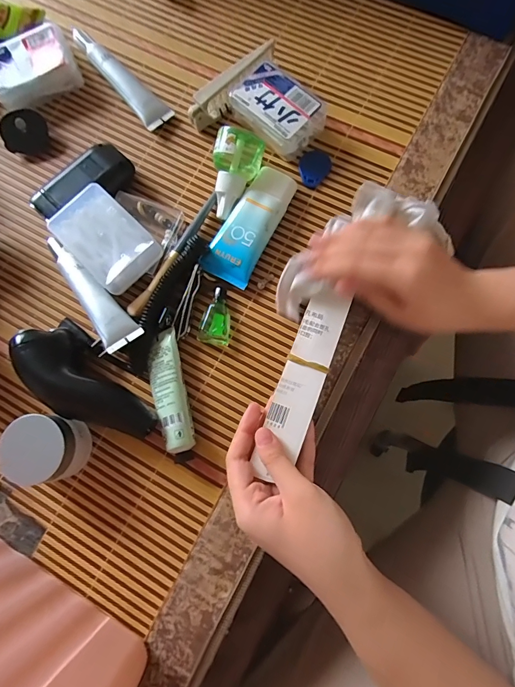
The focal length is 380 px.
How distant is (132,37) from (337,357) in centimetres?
40.5

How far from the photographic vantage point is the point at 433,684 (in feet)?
0.770

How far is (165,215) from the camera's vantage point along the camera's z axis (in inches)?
14.58

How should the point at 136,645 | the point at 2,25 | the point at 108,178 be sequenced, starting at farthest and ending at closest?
1. the point at 2,25
2. the point at 108,178
3. the point at 136,645

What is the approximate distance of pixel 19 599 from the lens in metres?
0.270

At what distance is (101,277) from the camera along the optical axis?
0.323 meters

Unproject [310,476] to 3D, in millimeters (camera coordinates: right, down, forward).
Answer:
(43, 106, 301)

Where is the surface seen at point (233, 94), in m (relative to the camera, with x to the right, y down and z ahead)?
(-0.023, -0.234, 0.356)

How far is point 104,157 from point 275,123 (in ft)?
0.543

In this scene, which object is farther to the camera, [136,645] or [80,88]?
[80,88]

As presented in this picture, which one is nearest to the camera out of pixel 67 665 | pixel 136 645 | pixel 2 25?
pixel 67 665

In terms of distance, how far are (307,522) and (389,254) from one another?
20.8cm

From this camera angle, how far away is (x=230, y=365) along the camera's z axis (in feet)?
1.108

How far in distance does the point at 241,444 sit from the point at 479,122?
37.3cm

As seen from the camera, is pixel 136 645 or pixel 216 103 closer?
pixel 136 645

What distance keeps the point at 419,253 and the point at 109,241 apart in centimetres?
25.9

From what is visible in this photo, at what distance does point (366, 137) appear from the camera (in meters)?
0.368

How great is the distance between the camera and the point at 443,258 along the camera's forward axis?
0.314m

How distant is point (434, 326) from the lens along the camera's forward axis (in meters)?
0.315

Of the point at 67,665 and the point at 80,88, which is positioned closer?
the point at 67,665

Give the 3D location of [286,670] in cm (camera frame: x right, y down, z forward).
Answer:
(2.7, 30.2, 34.8)

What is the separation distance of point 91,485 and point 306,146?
0.371 m

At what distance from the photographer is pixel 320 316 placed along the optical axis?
0.323 m
